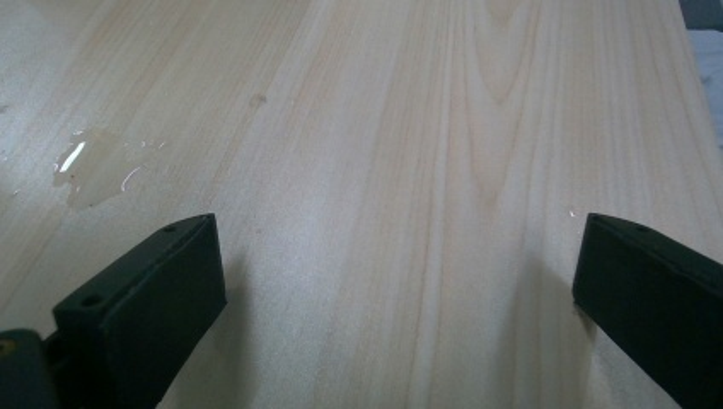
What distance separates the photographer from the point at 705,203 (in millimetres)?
110

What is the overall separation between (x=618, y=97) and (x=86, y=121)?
7.20 inches

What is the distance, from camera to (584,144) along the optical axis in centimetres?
12.0

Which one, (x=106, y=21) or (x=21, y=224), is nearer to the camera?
(x=21, y=224)

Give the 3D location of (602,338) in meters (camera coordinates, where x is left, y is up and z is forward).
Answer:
(-0.061, -0.034, 0.093)

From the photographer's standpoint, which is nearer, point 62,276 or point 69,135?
point 62,276

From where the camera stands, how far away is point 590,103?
128mm

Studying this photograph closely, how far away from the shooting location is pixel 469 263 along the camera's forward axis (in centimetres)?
10.2

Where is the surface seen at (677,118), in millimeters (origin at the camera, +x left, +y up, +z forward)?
(-108, 30, 125)

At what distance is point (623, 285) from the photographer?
0.072 metres

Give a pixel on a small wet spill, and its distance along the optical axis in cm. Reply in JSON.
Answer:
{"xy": [89, 167], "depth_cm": 11.4}

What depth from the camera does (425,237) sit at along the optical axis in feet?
0.345

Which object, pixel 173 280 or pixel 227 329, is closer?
pixel 173 280

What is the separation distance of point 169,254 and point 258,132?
63mm

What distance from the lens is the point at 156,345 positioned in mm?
63

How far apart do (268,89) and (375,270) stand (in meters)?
0.075

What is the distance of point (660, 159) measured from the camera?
0.386 feet

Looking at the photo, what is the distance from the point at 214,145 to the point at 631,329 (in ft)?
0.390
